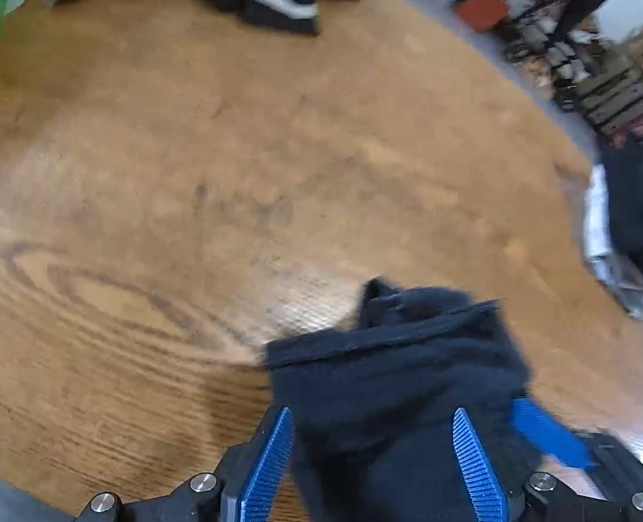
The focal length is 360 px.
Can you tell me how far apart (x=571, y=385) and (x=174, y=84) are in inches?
19.10

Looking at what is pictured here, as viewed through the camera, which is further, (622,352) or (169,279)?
(622,352)

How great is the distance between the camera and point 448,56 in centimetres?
43.7

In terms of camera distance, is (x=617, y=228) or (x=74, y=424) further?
(x=617, y=228)

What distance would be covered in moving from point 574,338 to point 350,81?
379mm

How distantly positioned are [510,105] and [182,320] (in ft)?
1.753

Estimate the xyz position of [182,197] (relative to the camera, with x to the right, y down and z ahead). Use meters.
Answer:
(-0.087, -0.042, 0.214)

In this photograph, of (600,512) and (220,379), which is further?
(220,379)

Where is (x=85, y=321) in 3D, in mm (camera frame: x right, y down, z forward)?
(-131, 27, 166)

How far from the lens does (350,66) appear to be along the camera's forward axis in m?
0.332

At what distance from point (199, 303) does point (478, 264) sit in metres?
0.239

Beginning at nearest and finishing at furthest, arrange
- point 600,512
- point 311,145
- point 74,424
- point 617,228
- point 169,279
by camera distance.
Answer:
point 600,512, point 74,424, point 169,279, point 311,145, point 617,228

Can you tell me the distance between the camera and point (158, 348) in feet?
0.580

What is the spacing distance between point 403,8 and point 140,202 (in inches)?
19.11

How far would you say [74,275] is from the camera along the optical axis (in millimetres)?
171

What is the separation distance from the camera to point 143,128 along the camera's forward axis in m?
0.219

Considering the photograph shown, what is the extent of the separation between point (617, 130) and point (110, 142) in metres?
3.135

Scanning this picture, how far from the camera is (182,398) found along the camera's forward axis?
0.172 m

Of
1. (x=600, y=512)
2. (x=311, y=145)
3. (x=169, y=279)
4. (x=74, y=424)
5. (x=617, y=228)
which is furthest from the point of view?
(x=617, y=228)

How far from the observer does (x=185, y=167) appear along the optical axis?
222 mm

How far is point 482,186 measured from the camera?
0.351 m

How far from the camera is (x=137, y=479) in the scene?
0.145 m

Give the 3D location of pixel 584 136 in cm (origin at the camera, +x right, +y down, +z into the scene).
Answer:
(172.9, -94.8, 187.9)
